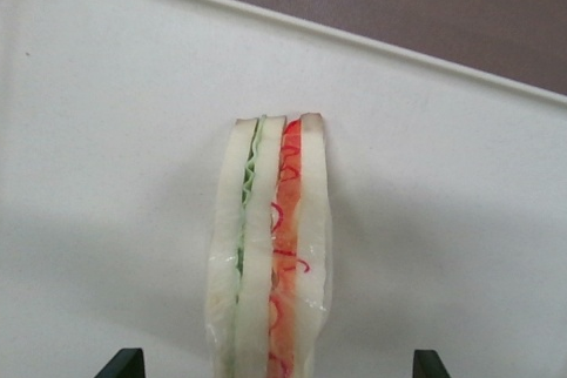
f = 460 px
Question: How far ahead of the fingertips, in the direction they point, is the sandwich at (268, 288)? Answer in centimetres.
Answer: ~2.3 cm

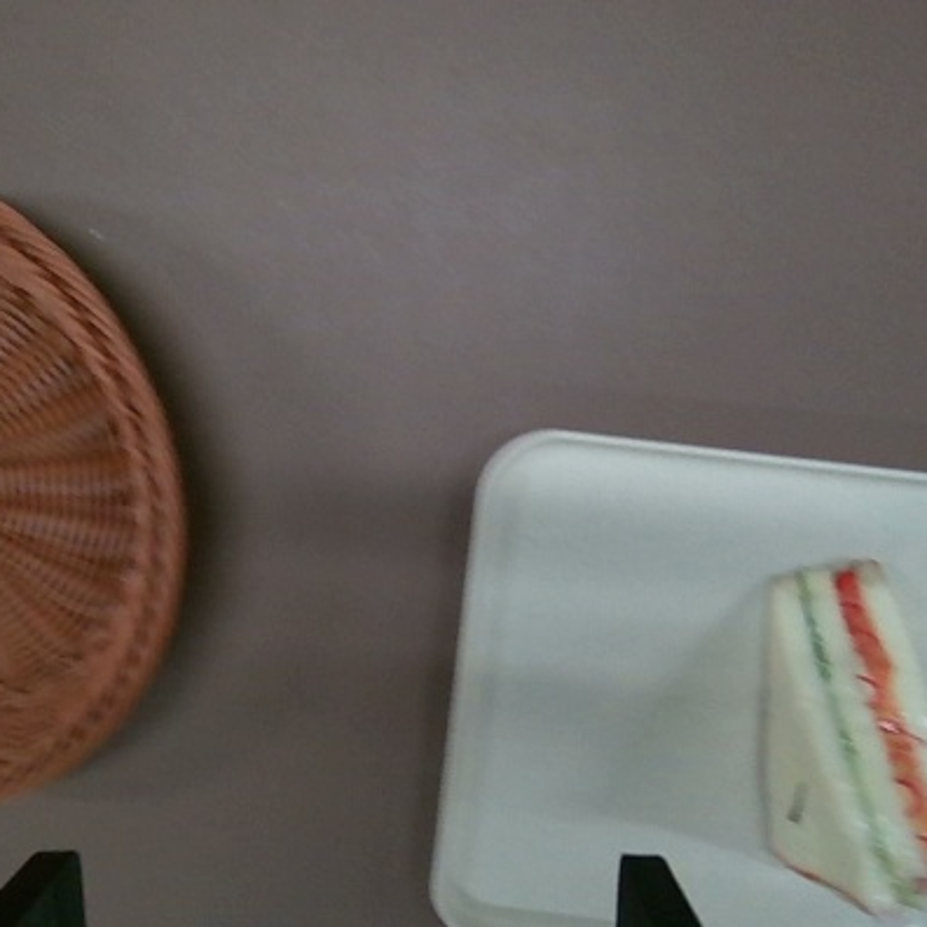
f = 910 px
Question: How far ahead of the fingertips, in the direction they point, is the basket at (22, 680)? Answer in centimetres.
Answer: ~28.0 cm

